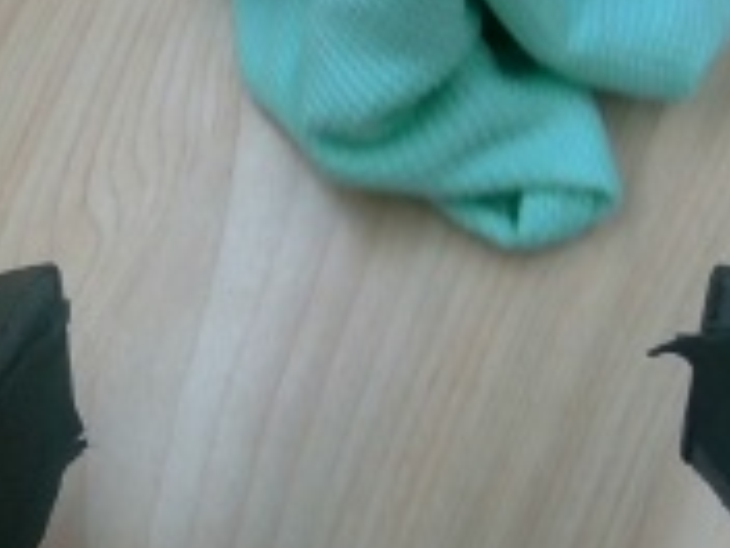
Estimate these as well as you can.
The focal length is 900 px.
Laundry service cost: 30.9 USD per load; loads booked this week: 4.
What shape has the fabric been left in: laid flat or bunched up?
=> Bunched up and folded
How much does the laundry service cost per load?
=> The laundry service costs 30.9 USD per load.
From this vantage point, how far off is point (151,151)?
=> about 9.0 in
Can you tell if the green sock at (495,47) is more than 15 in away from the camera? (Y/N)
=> N
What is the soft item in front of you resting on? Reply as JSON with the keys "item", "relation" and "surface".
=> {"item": "green cloth", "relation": "on", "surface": "wood-grain surface"}
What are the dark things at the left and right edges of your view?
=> They look like the fingers of your gripper.
